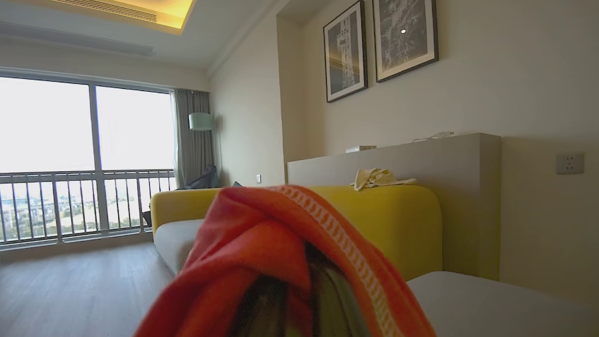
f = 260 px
Input: From this vantage point, how far off is the surface at (x=1, y=218)?
Output: Roughly 8.2 ft.
Input: From this vantage point, how far off is the surface at (x=406, y=216)?
Output: Roughly 3.3 ft.
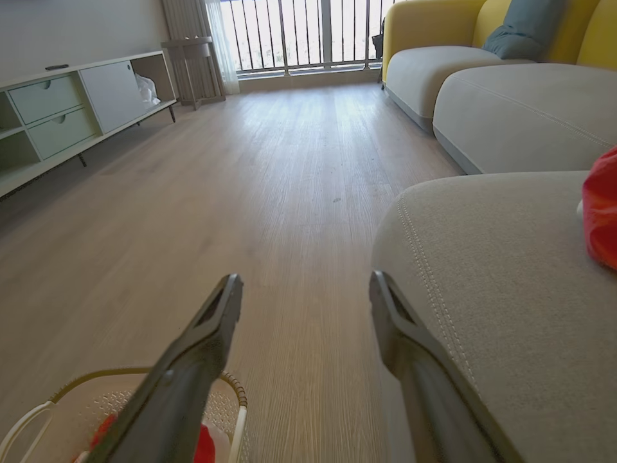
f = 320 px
Input: From this vantage point, how far off is the surface at (x=56, y=157)?
Output: Roughly 4.4 ft.
Input: From this vantage point, how far off is the surface at (x=201, y=155)?
Output: Roughly 5.6 ft.
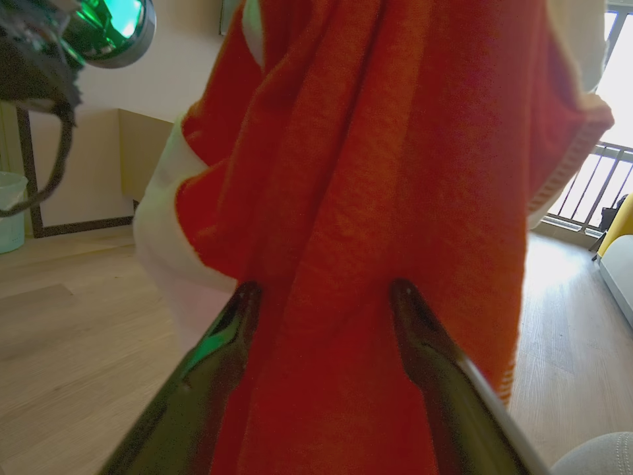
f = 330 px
Input: From this vantage point, how far off is the surface at (x=117, y=101)?
Output: Roughly 4.4 ft.
Input: From this vantage point, how far off is the surface at (x=628, y=405)?
Output: Roughly 3.1 ft.
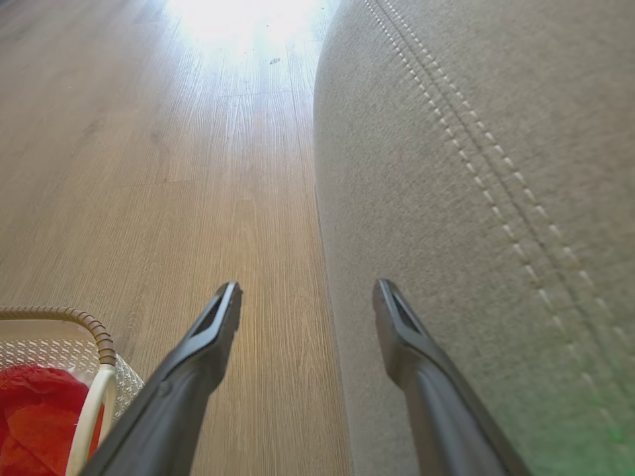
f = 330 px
Input: From this vantage point, how far off is the surface at (x=545, y=439)?
Output: Roughly 0.2 ft.
Input: From this vantage point, how far off is the surface at (x=340, y=182)?
Output: Roughly 0.7 ft.
